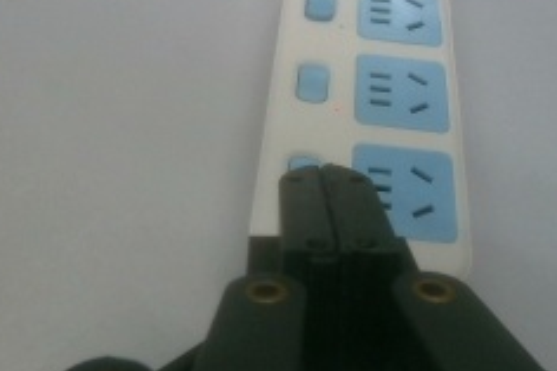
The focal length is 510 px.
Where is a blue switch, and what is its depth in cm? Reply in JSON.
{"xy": [319, 5], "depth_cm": 21.2}
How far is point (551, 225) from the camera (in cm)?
20.0
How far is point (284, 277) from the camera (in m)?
0.078
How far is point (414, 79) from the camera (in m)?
0.195
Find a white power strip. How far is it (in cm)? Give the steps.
Position in the image: (364, 102)
Edge pixels: (273, 85), (460, 112)
Size in pixels = sqrt((460 - 273)^2 + (112 - 85)^2) = 189 px
Actual size: about 7.0 cm
Depth = focal length * actual size / size in pixels = 510 * 7.0 / 189 = 18.9 cm
